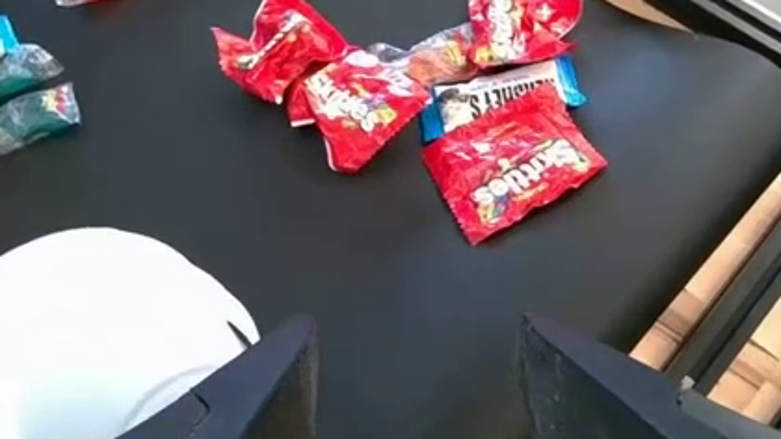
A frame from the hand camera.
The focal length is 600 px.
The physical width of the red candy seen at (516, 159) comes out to 83 mm.
